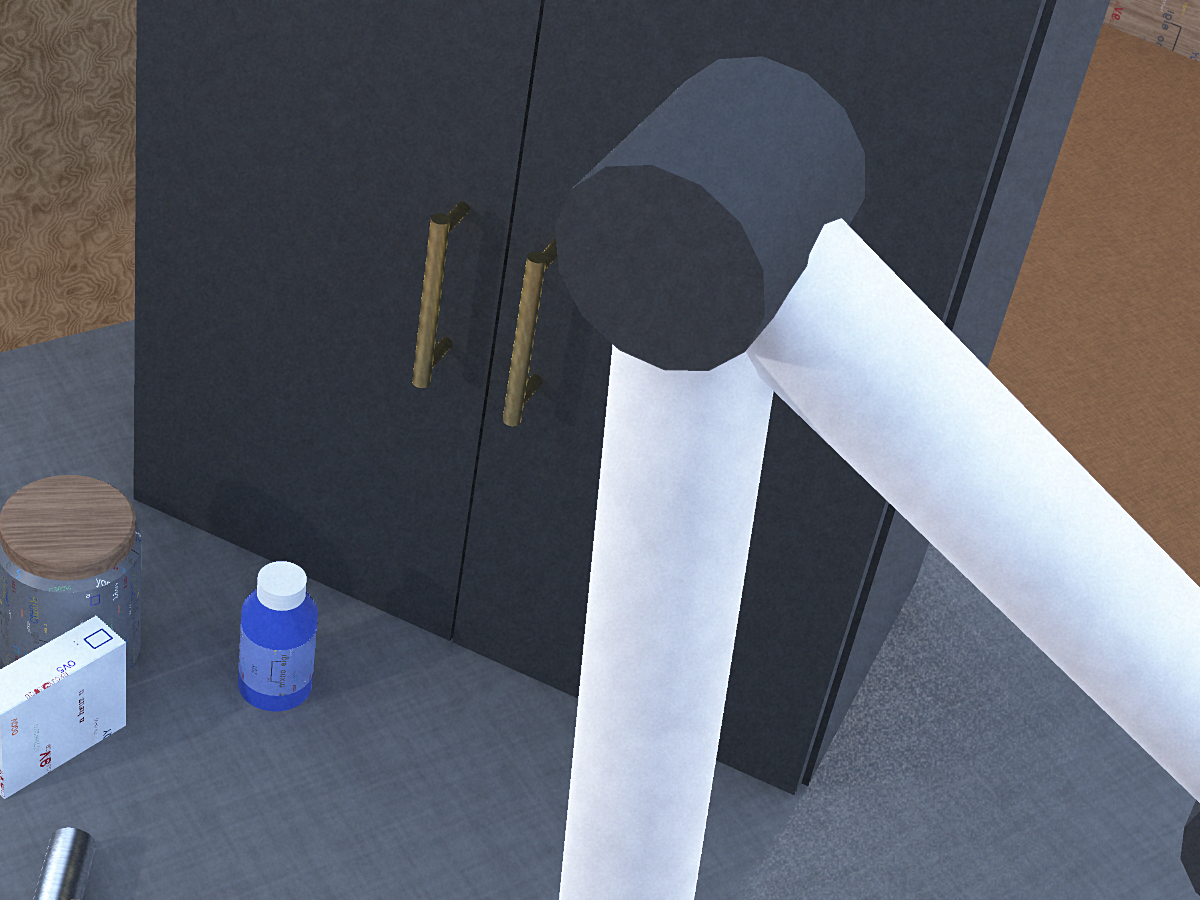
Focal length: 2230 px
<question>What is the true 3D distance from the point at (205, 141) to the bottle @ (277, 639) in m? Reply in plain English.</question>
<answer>Looks like 0.31 m.</answer>
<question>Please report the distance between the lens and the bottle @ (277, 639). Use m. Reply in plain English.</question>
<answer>Around 1.38 m.</answer>
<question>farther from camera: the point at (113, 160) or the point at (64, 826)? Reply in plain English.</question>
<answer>It would be the point at (113, 160).</answer>
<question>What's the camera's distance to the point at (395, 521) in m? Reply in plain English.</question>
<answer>I'd say 1.44 m.</answer>
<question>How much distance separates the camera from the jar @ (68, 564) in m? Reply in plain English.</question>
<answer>Depth: 1.33 m.</answer>
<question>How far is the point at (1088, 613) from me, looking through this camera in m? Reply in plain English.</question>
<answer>I'd say 0.71 m.</answer>
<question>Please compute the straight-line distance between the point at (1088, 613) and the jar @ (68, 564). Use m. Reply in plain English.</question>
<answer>The distance is about 0.78 m.</answer>
